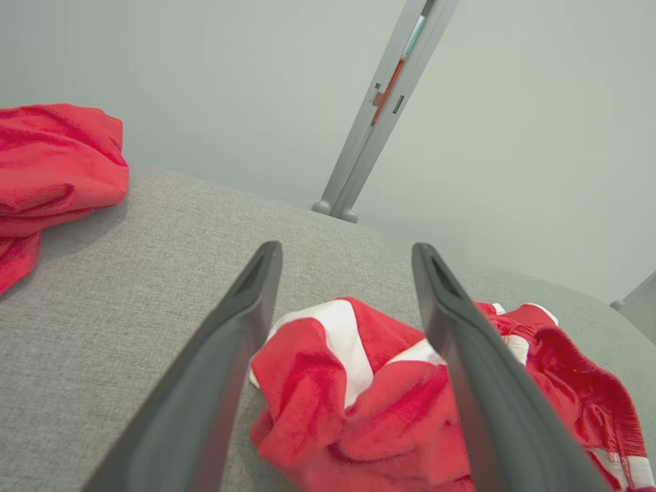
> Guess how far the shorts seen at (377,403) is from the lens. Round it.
Looks like 14 cm.
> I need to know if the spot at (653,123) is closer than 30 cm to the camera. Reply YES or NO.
NO
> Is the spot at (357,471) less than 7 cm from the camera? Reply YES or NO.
NO
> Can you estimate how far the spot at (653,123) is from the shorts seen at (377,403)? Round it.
About 93 cm apart.
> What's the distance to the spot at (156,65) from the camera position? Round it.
Depth: 54 cm.
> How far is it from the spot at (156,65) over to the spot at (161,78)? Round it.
Around 2 cm.
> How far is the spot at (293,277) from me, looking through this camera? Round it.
29 cm, roughly.
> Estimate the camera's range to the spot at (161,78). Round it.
Maybe 56 cm.
